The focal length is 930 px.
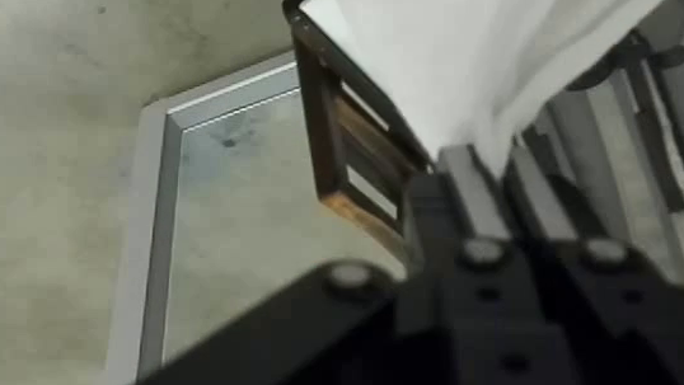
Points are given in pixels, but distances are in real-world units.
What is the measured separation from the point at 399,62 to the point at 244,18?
1889 millimetres

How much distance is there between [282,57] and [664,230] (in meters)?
1.098

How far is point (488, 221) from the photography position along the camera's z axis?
0.142 m

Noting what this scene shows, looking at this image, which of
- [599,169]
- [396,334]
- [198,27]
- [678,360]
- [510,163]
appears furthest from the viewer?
[198,27]

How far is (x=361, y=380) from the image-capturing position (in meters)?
0.123

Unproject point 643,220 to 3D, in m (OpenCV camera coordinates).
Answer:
(0.389, 0.034, 1.229)

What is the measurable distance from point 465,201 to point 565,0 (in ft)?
0.164

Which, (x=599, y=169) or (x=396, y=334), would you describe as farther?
(x=599, y=169)

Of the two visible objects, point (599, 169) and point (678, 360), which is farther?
point (599, 169)

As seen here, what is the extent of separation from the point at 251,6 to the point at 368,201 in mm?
922

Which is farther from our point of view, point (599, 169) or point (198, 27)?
point (198, 27)

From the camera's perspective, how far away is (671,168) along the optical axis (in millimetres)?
1213

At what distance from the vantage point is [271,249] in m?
2.317

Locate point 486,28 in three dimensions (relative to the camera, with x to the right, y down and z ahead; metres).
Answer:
(0.027, -0.031, 0.176)

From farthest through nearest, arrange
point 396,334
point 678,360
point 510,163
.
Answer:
point 510,163 → point 396,334 → point 678,360

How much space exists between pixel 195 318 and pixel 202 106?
562 millimetres

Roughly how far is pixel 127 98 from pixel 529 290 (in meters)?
2.129

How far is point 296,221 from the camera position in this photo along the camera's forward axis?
2.285 meters

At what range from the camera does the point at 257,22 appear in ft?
6.674

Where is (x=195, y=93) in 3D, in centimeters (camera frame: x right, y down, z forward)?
(-34.0, -22.9, 213.0)

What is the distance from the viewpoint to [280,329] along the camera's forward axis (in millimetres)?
111

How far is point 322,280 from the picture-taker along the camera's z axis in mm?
121

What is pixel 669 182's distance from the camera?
1.212 meters
